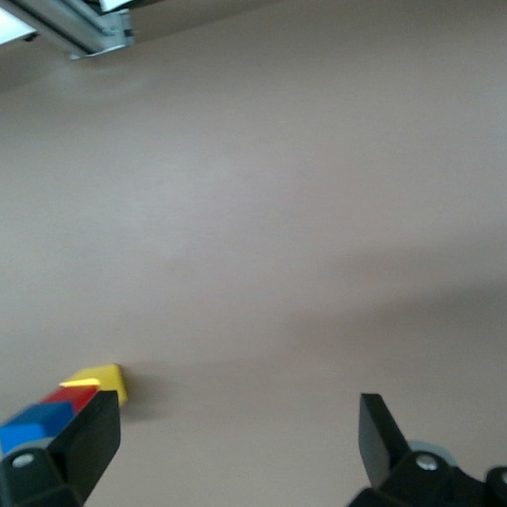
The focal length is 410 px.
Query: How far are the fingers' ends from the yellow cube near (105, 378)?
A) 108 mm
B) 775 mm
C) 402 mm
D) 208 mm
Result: C
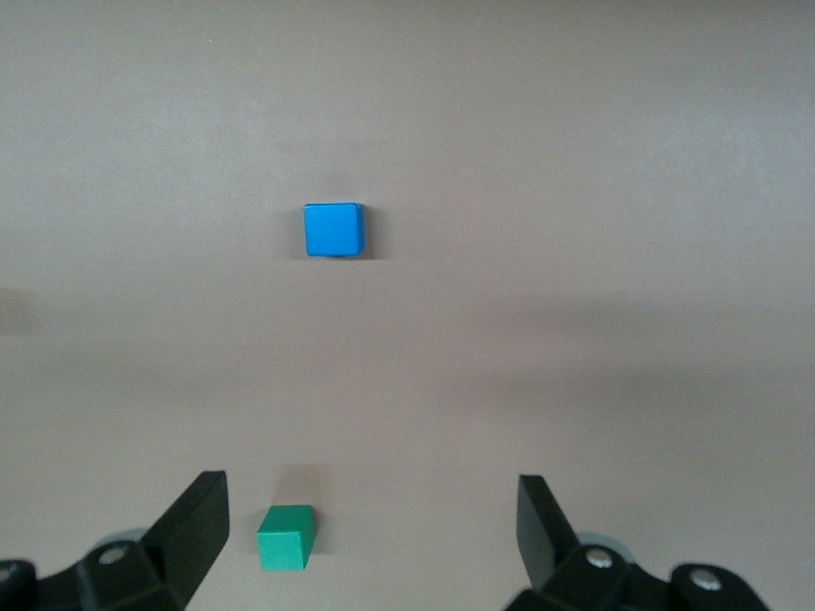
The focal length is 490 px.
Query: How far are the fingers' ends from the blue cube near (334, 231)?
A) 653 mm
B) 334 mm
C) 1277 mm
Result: B
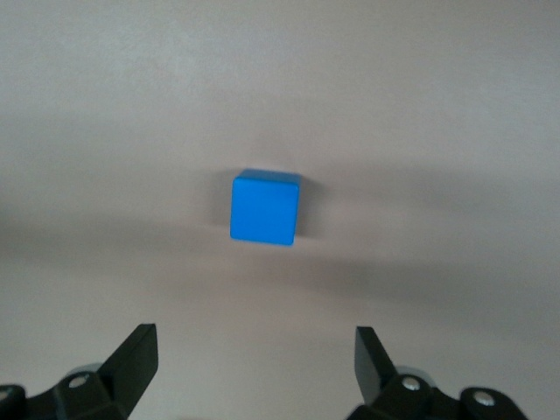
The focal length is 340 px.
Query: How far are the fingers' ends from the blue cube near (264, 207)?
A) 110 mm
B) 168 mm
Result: A
